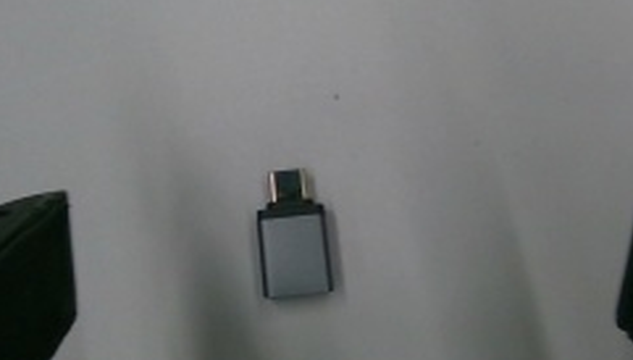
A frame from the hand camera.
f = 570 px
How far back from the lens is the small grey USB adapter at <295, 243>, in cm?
12.0cm
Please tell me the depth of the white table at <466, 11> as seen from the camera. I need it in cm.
13.2cm
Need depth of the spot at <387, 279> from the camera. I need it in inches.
4.8in
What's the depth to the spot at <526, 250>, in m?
0.123m
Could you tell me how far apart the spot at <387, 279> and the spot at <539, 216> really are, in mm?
35mm
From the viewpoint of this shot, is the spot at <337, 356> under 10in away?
Yes
